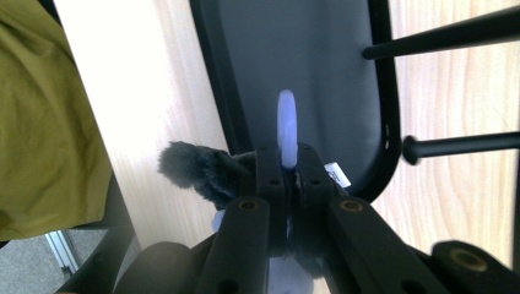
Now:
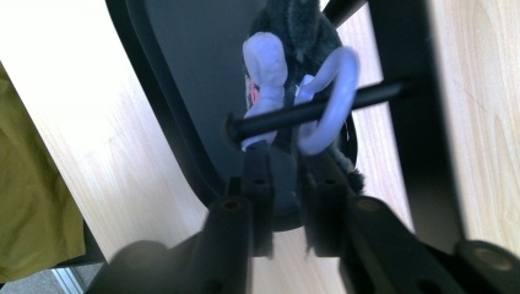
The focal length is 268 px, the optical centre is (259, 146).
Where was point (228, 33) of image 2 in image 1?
[294, 32]
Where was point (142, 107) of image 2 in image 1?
[196, 90]
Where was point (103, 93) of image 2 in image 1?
[159, 71]
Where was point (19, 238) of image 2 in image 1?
[42, 198]
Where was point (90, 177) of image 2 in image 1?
[131, 150]
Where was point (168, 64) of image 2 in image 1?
[230, 52]
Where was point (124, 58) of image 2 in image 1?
[186, 39]
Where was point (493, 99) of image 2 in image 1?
out of view
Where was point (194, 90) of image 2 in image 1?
[251, 81]
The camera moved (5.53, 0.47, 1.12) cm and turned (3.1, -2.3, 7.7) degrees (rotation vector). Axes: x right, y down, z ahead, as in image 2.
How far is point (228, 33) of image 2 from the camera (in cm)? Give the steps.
Same point in image 1: (294, 32)
Lens distortion: small
Without the rotation = (294, 32) rotated by (-3.1, 2.3, -7.7) degrees = (290, 44)
Shift in x = 290 − 228 = 62 px
Pixels from centre = 290 − 259 = 31 px
Depth = (focal length × move right − pixels from centre × move ahead) / shift = (268 × 5.53 − 31 × 1.12) / 62 = (1482.04 − 34.72) / 62 = 1447.32 / 62 = 23.3 cm
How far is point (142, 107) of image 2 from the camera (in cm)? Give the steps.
Same point in image 1: (196, 90)
Lens distortion: small
Without the rotation = (196, 90) rotated by (-3.1, 2.3, -7.7) degrees = (202, 113)
Shift in x = 202 − 142 = 60 px
Pixels from centre = 202 − 259 = -57 px
Depth = (focal length × move right − pixels from centre × move ahead) / shift = (268 × 5.53 − (-57) × 1.12) / 60 = (1482.04 − (-63.84)) / 60 = 1545.88 / 60 = 25.8 cm
